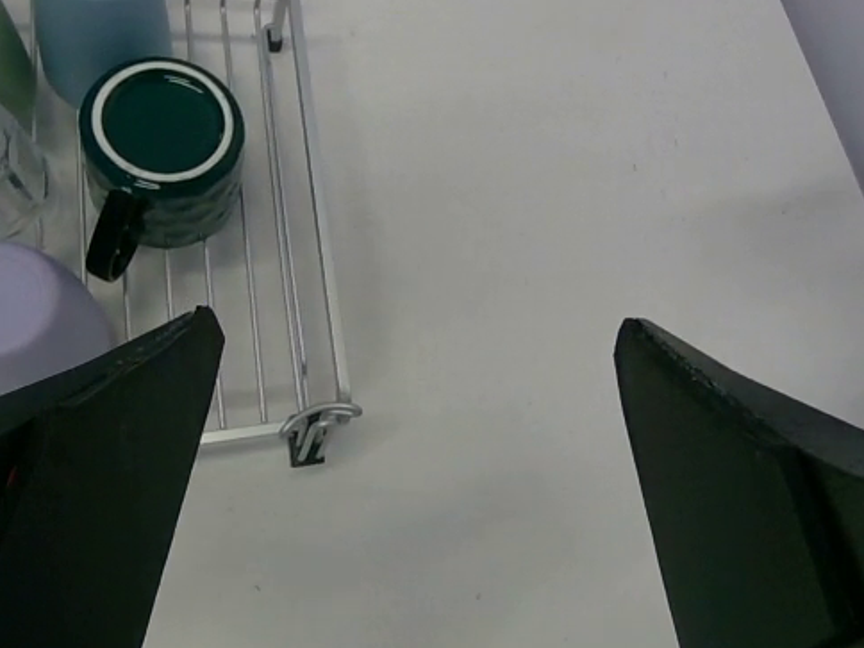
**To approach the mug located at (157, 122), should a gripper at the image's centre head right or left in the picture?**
Left

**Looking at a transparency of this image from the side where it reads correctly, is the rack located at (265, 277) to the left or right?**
Left

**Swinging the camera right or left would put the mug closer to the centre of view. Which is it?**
Left

